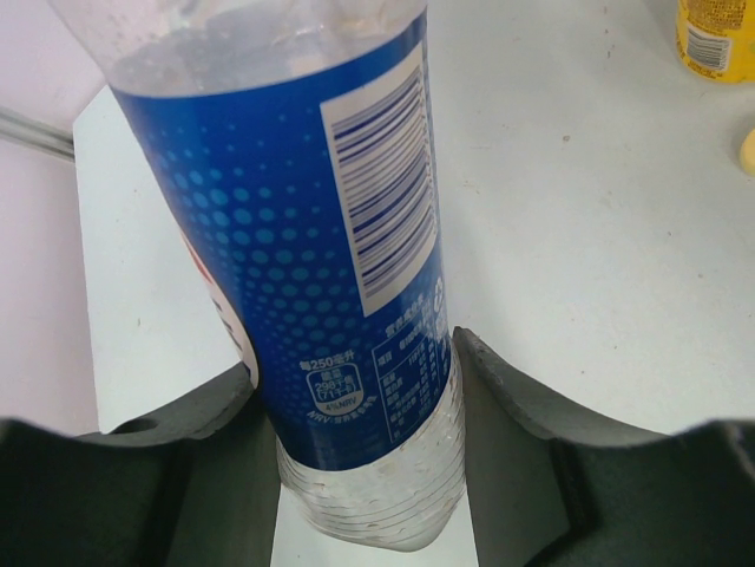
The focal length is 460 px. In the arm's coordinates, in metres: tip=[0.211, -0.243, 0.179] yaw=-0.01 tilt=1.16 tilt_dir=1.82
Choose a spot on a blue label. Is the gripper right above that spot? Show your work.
Blue label: pixel (342, 236)
Where the gripper would land: (519, 362)
Gap right in the image: about 0.040 m (as if seen from straight overhead; perspective puts the point's pixel left of the landing spot)
Gap up in the image: about 0.007 m
Image right, in the arm's axes = (cos(yaw), sin(yaw)) = (cos(-0.01), sin(-0.01)) = (1.000, -0.010)
Image up, in the arm's axes = (-sin(yaw), cos(yaw)) = (0.010, 1.000)
Move = gap right * image right + gap up * image up = 0.040 * (1.000, -0.010) + 0.007 * (0.010, 1.000) = (0.040, 0.007) m
Target = tip + move = (0.211, -0.243) + (0.040, 0.007) = (0.251, -0.236) m
Distance to move = sqrt(0.040^2 + 0.007^2) = 0.041 m
Lined up (within 0.02 m)? 0.041 >= 0.02, so no
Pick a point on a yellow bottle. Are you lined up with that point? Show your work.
Yellow bottle: pixel (717, 36)
Where the gripper would land: (519, 362)
Gap right in the image: about 0.122 m
Gap up in the image: about 0.150 m
Image right, in the arm's axes = (cos(yaw), sin(yaw)) = (cos(-0.01), sin(-0.01)) = (1.000, -0.010)
Image up, in the arm's axes = (-sin(yaw), cos(yaw)) = (0.010, 1.000)
Move = gap right * image right + gap up * image up = 0.122 * (1.000, -0.010) + 0.150 * (0.010, 1.000) = (0.123, 0.149) m
Target = tip + move = (0.211, -0.243) + (0.123, 0.149) = (0.334, -0.094) m
Distance to move = sqrt(0.123^2 + 0.149^2) = 0.193 m
Lined up (within 0.02 m)? 0.193 >= 0.02, so no
